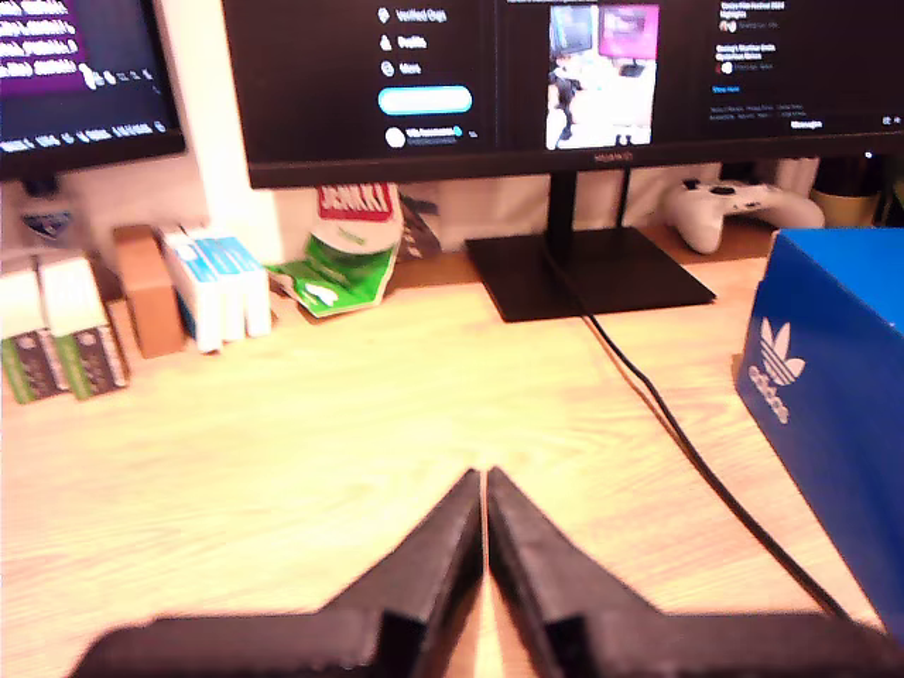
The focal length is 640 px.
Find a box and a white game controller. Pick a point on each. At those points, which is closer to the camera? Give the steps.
Box: at (146, 278), depth ≈ 46.1 cm
White game controller: at (695, 208), depth ≈ 64.8 cm
Comparison: 46.1 < 64.8
Answer: box
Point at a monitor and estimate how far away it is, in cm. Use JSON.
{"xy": [86, 95], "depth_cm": 44.2}
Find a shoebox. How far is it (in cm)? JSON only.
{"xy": [821, 375], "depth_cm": 32.2}
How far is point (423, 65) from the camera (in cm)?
45.3
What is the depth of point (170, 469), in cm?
35.8
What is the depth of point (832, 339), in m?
0.312
